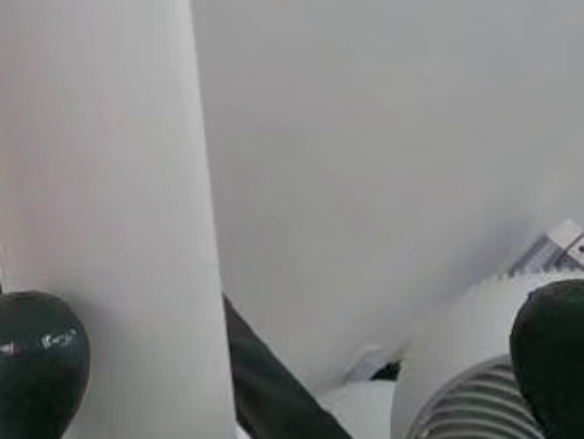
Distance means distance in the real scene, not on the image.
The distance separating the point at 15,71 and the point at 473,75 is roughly eighty-six centimetres.
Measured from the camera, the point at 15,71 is nine centimetres away.
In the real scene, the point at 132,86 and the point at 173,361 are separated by four centimetres, point to point.
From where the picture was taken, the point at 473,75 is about ninety centimetres away.
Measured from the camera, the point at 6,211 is ten centimetres away.
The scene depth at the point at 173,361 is ten centimetres.
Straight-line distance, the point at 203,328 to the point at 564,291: five centimetres.
